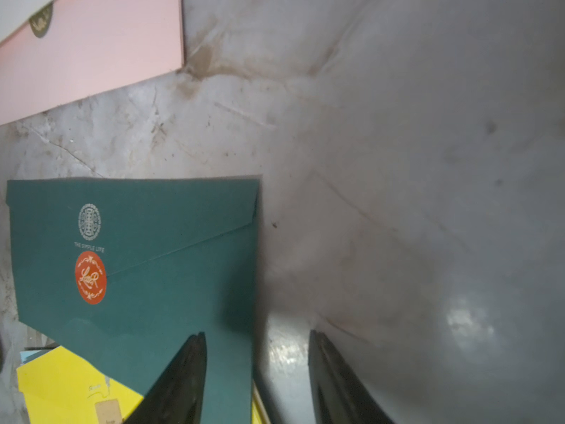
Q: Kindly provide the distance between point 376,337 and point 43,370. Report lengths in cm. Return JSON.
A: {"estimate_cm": 23.7}
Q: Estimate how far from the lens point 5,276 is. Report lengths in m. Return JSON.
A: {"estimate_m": 0.183}
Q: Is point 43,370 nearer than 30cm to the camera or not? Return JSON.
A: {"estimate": true}
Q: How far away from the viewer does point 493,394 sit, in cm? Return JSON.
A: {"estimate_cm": 8.1}
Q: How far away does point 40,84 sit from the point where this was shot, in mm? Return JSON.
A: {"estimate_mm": 136}
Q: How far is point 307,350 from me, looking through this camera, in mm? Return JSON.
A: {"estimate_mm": 99}
